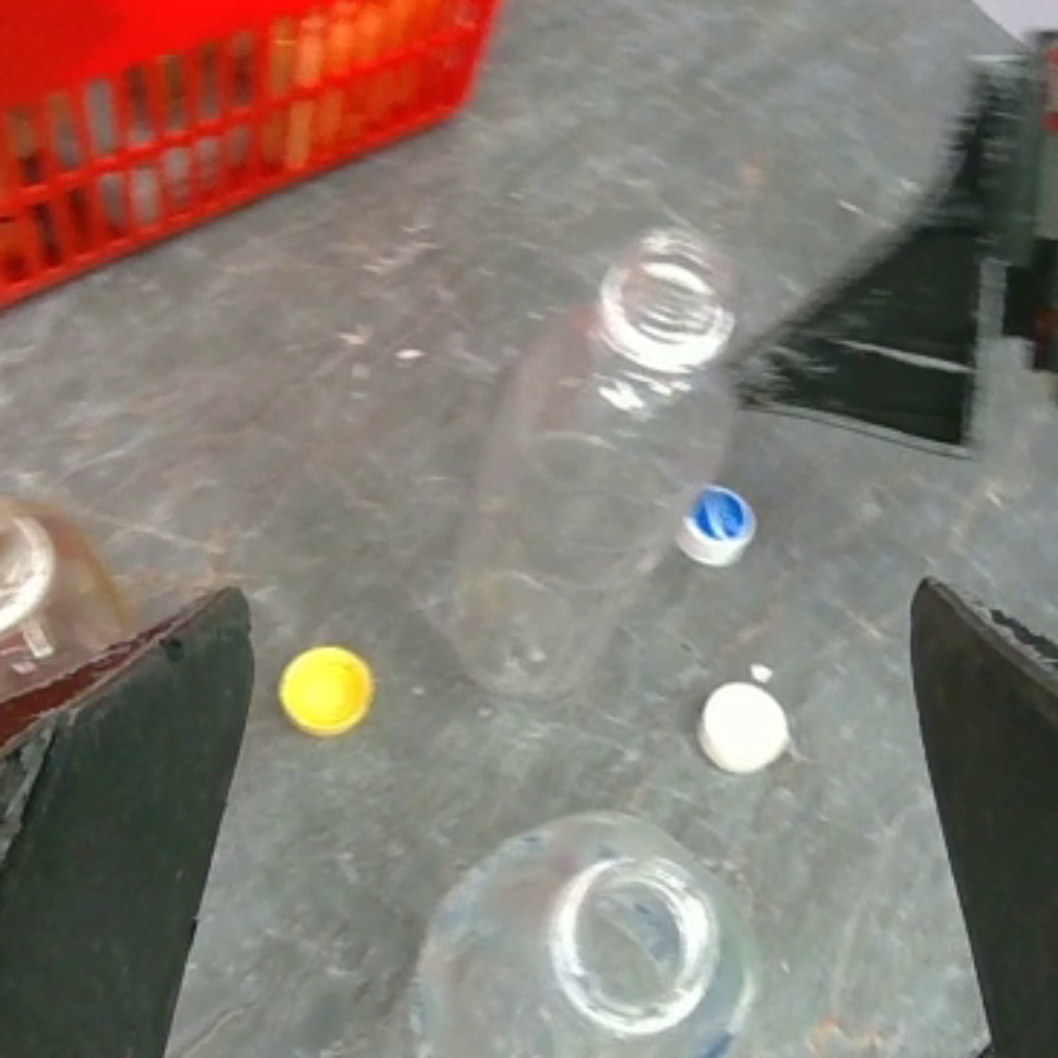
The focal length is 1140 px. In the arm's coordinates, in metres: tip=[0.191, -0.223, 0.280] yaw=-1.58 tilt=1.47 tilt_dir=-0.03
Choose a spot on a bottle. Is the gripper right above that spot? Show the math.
Bottle: pixel (614, 426)
Where the gripper would land: (408, 995)
Offset right in the image ≈ 0.029 m
Offset up in the image ≈ 0.109 m
Image right, in the arm's axes = (cos(yaw), sin(yaw)) = (cos(-1.58), sin(-1.58)) = (-0.009, -1.000)
Image up, in the arm's axes = (-sin(yaw), cos(yaw)) = (1.000, -0.009)
Move = offset right × image right + offset up × image up = 0.029 × (-0.009, -1.000) + 0.109 × (1.000, -0.009) = (0.109, -0.030) m
Target = tip + move = (0.191, -0.223) + (0.109, -0.030) = (0.300, -0.253) m
Length of the move = √(0.109² + (-0.030)²) = 0.113 m
Lined up (within 0.02 m)? 0.113 ≥ 0.02, so no
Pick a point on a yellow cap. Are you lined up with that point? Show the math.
Yellow cap: pixel (325, 689)
Where the gripper would land: (408, 995)
Offset right in the image ≈ -0.039 m
Offset up in the image ≈ 0.098 m
Image right, in the arm's axes = (cos(yaw), sin(yaw)) = (cos(-1.58), sin(-1.58)) = (-0.009, -1.000)
Image up, in the arm's axes = (-sin(yaw), cos(yaw)) = (1.000, -0.009)
Move = offset right × image right + offset up × image up = -0.039 × (-0.009, -1.000) + 0.098 × (1.000, -0.009) = (0.098, 0.038) m
Target = tip + move = (0.191, -0.223) + (0.098, 0.038) = (0.289, -0.185) m
Length of the move = √(0.098² + 0.038²) = 0.105 m
Lined up (within 0.02 m)? 0.105 ≥ 0.02, so no
